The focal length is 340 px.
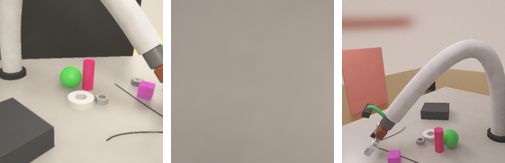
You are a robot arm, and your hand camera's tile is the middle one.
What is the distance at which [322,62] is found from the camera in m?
0.21

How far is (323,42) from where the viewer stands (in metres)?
0.22

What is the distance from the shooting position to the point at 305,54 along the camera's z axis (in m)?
0.21

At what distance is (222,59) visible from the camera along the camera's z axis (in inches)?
7.86

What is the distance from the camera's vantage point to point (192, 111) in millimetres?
182

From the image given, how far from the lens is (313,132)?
0.627 ft

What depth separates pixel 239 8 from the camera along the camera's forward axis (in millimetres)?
218
